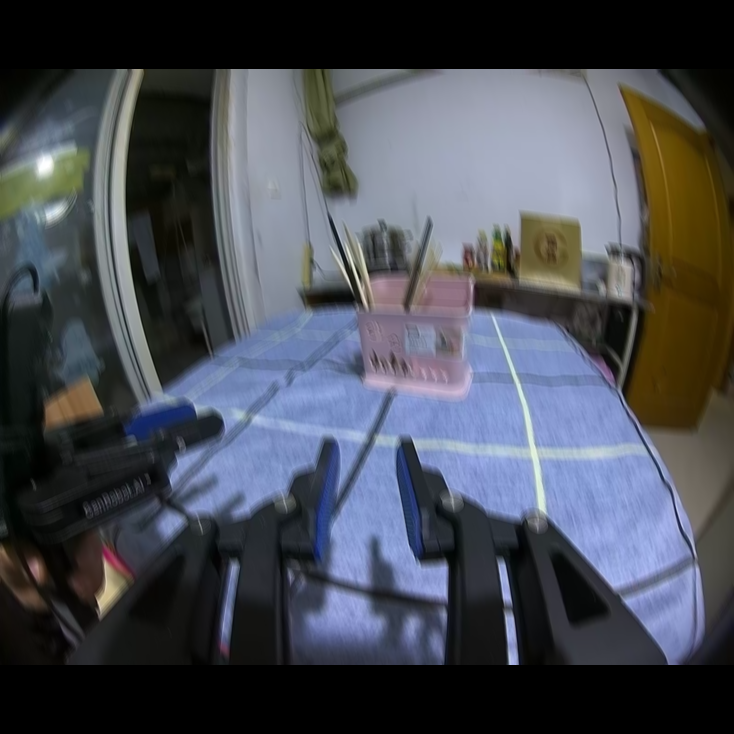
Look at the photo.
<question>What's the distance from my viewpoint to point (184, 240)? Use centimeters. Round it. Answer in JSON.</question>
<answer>{"value_cm": 237}</answer>
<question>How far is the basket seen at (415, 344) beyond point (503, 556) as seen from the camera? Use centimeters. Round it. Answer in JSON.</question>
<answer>{"value_cm": 28}</answer>
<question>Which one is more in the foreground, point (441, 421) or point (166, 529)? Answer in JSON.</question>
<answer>{"value": "point (166, 529)"}</answer>
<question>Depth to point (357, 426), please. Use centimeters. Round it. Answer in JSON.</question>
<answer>{"value_cm": 31}</answer>
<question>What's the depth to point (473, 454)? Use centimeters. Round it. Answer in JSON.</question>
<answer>{"value_cm": 25}</answer>
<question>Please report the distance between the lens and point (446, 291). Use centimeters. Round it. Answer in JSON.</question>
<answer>{"value_cm": 38}</answer>
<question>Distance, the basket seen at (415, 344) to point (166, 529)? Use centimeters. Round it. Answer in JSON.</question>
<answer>{"value_cm": 34}</answer>
